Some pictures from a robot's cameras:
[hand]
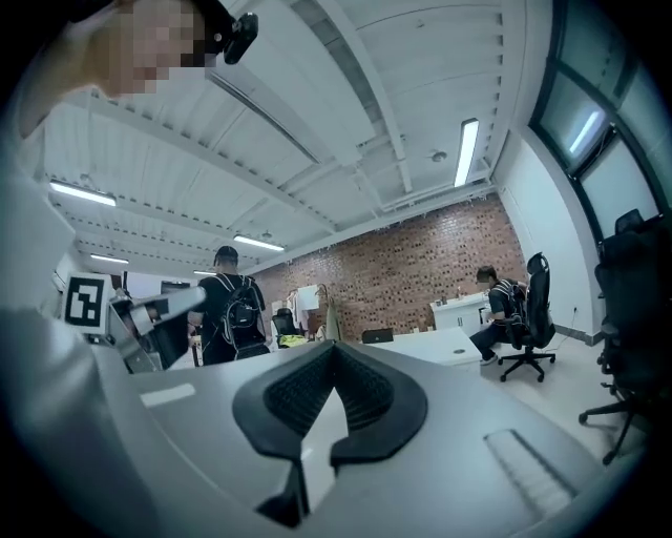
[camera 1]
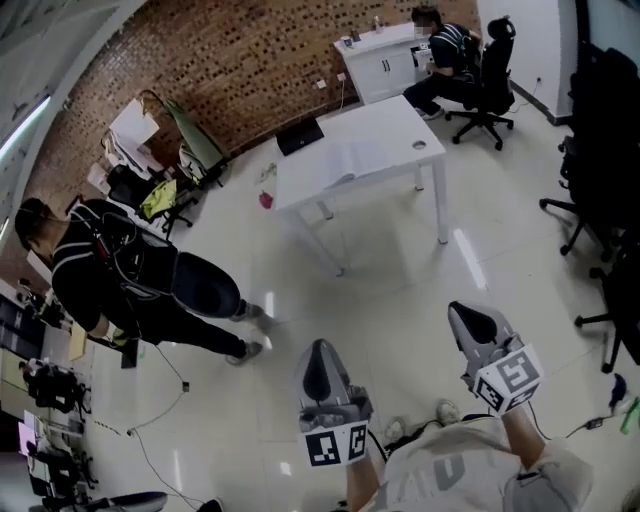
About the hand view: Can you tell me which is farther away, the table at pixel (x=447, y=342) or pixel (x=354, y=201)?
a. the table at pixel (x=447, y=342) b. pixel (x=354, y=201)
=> b
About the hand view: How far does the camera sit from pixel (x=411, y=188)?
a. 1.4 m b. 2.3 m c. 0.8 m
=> b
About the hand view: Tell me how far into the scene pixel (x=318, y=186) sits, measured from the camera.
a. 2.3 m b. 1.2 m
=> a
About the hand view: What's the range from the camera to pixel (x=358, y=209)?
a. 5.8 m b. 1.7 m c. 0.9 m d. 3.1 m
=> d
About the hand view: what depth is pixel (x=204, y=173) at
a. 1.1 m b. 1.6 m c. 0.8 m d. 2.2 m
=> b
